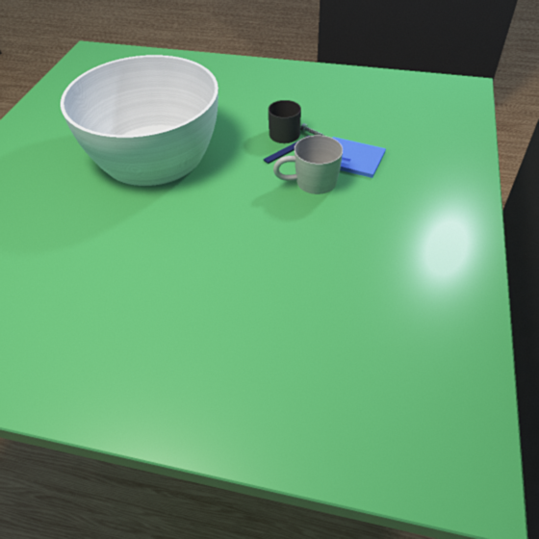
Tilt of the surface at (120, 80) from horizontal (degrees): 80°
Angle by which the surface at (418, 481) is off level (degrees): 0°
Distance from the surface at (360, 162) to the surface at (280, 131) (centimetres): 15.7 cm
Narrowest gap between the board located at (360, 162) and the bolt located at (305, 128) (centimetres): 1.5 cm
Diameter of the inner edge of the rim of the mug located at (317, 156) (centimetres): 7.6 cm
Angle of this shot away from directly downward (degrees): 42°
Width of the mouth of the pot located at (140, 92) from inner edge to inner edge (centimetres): 24.9 cm
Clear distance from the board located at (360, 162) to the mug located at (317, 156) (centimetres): 1.0 cm
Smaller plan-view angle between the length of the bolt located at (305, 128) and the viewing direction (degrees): 47°
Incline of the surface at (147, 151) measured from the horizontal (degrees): 81°
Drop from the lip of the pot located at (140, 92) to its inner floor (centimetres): 12.1 cm
